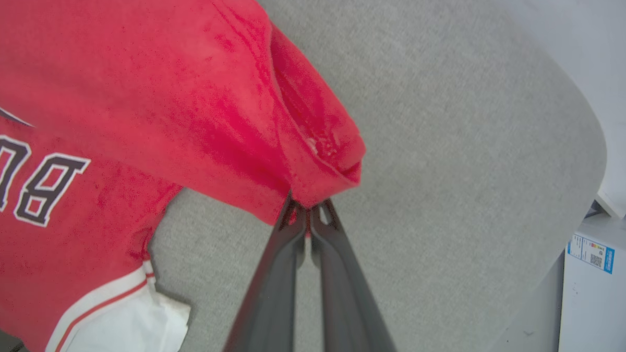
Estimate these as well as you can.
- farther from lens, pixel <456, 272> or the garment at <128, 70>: Pixel <456, 272>.
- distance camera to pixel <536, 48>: 24.7 centimeters.
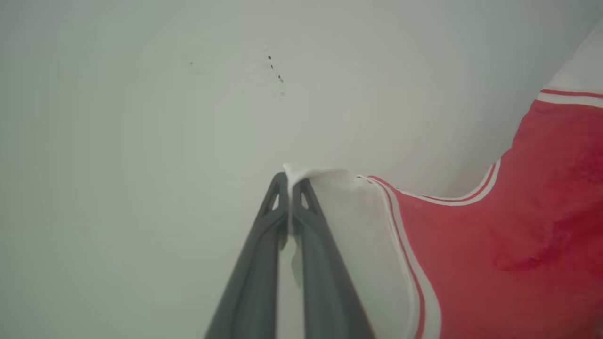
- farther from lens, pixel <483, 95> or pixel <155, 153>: Pixel <483, 95>.
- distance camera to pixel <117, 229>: 26.7 centimeters.
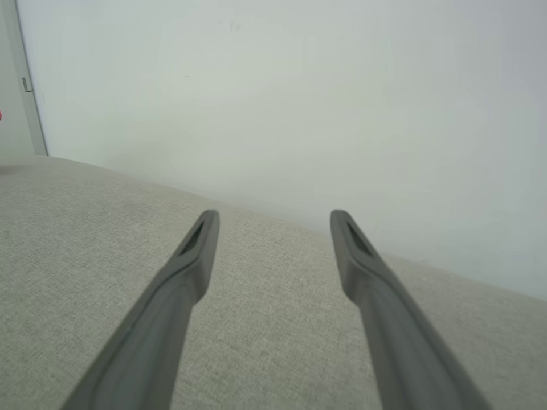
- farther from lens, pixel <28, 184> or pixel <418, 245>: Pixel <418, 245>.
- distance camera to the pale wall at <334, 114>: 45.8 centimeters.
